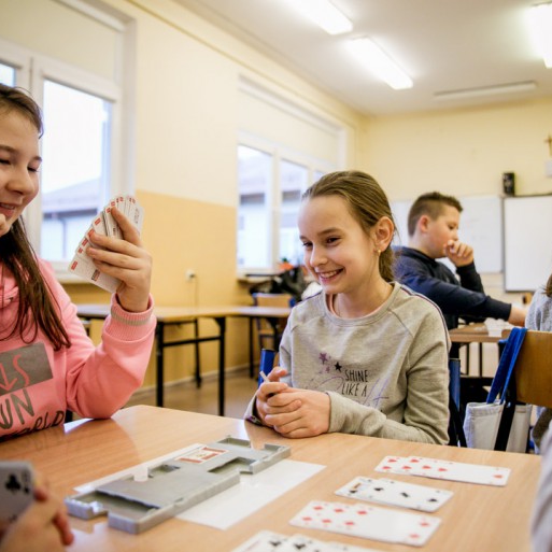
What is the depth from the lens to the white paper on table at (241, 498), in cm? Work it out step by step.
Opposite edges: (177, 518), (324, 467)
Actual span across the view ≈ 19.6 cm
Span in pixels = √((324 - 177)² + (518 - 467)²) = 156 px
Focal length ≈ 550 px
Depth = focal length × actual span / span in pixels = 550 × 19.6 / 156 = 69.1 cm
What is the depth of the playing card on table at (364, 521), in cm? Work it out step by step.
Opposite edges: (301, 509), (434, 533)
Actual span across the view ≈ 15.1 cm
Span in pixels = √((434 - 301)² + (533 - 509)²) = 135 px
Depth = focal length × actual span / span in pixels = 550 × 15.1 / 135 = 61.5 cm
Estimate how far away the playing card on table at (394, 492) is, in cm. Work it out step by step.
Opposite edges: (345, 484), (446, 502)
Actual span across the view ≈ 12.9 cm
Span in pixels = √((446 - 345)² + (502 - 484)²) = 103 px
Depth = focal length × actual span / span in pixels = 550 × 12.9 / 103 = 68.9 cm
